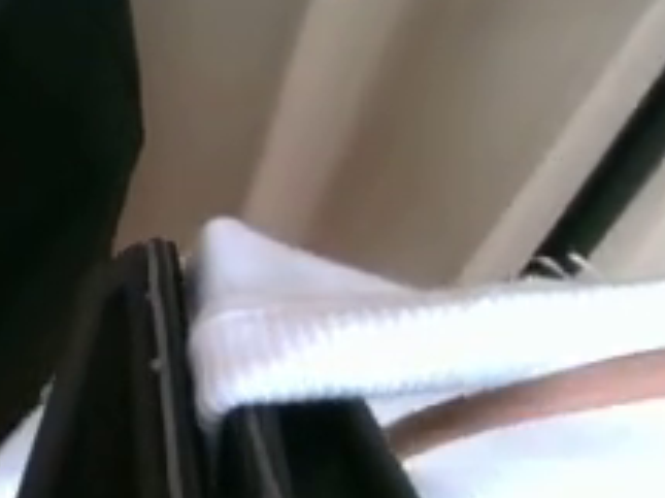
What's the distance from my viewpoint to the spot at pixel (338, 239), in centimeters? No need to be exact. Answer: 87 centimeters.
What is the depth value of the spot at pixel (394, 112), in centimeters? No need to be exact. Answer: 76 centimeters.
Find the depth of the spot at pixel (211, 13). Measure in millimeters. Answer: 654 millimeters.
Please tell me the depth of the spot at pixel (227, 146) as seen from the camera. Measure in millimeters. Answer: 755 millimeters.
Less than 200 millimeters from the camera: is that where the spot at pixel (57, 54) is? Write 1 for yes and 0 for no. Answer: 0
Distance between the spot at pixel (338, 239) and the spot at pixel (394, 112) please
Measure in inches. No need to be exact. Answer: 6 inches.
